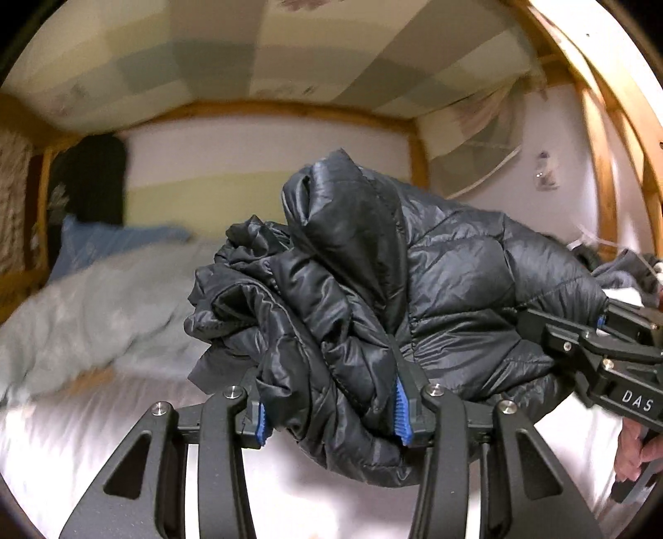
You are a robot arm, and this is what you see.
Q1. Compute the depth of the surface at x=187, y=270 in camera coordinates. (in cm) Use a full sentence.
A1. The z-distance from the camera to the surface at x=187, y=270 is 65.6 centimetres.

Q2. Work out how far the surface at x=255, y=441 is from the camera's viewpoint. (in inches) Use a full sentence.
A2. The estimated depth of the surface at x=255, y=441 from the camera is 2.5 inches.

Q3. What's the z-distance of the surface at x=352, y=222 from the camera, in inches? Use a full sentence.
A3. In camera coordinates, the surface at x=352, y=222 has a depth of 4.9 inches.

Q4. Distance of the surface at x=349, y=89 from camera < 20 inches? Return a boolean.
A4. False

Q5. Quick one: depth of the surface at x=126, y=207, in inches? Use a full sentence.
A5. Along the camera's viewing axis, the surface at x=126, y=207 is 31.3 inches out.

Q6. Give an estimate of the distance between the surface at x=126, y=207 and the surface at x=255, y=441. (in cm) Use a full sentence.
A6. The estimated distance from the surface at x=255, y=441 to the surface at x=126, y=207 is 117.3 centimetres.

